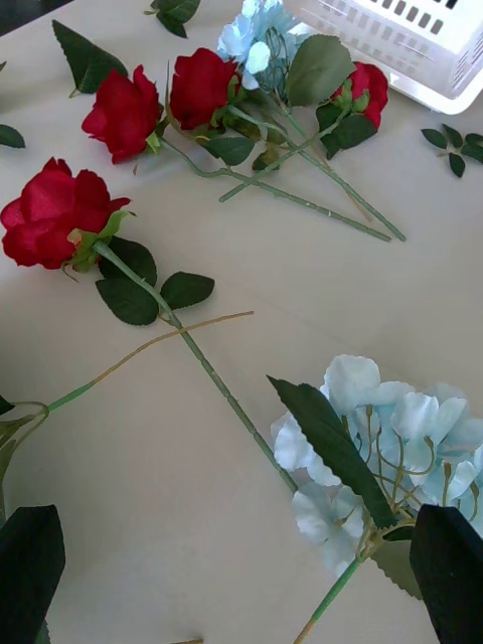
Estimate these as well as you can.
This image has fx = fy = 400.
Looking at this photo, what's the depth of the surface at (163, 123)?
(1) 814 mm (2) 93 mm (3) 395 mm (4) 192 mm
(3)
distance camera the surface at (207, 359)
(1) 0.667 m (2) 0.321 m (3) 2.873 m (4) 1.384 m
(2)
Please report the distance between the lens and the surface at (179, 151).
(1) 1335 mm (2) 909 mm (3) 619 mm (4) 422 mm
(4)
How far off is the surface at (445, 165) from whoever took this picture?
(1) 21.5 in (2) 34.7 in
(1)
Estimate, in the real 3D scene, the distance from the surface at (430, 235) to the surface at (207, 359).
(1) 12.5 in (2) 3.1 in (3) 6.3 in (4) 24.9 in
(1)
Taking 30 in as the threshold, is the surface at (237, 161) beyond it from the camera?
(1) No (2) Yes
(1)
